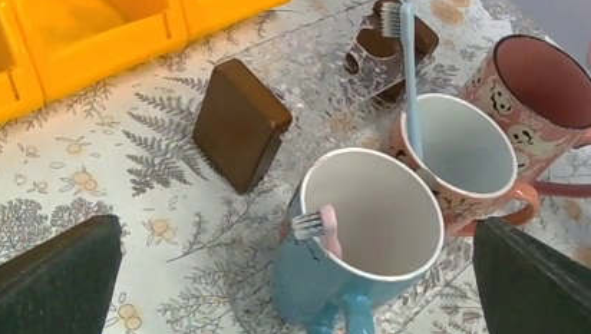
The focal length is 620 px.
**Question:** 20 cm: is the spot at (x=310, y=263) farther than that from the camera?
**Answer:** yep

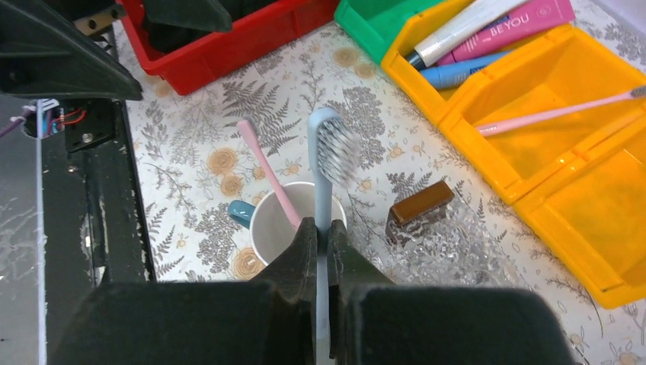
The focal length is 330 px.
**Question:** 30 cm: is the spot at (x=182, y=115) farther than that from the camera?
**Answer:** yep

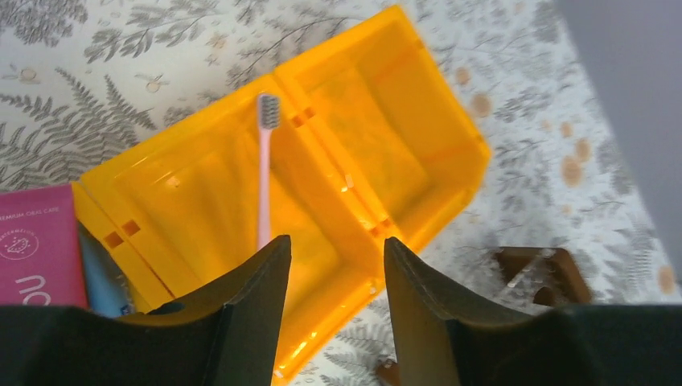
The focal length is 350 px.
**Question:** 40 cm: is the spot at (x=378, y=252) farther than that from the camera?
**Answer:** nope

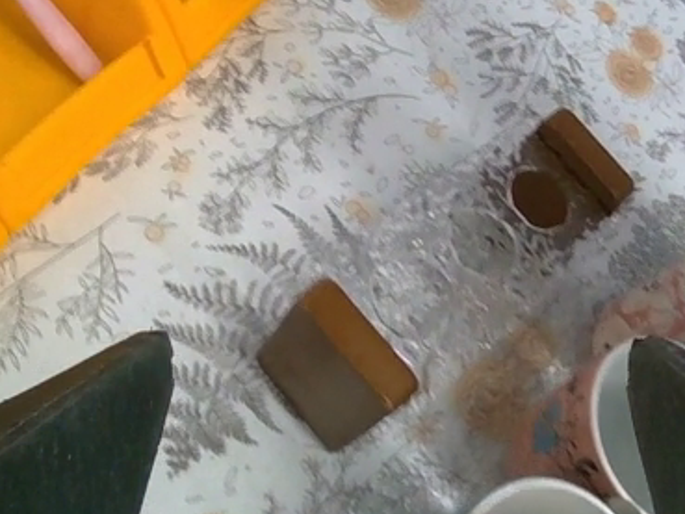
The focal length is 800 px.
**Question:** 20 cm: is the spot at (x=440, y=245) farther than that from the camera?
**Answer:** yep

